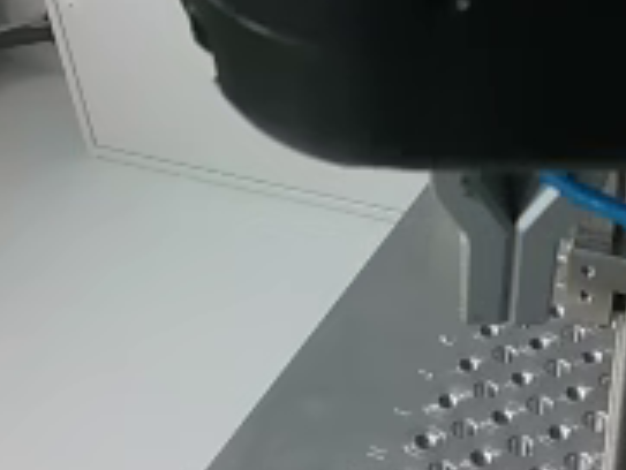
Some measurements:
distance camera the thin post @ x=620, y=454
0.26 m.
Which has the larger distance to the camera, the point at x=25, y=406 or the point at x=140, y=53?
The point at x=140, y=53.
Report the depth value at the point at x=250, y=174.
1.73 m.
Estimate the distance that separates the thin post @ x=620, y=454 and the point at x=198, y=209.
1.48 m.
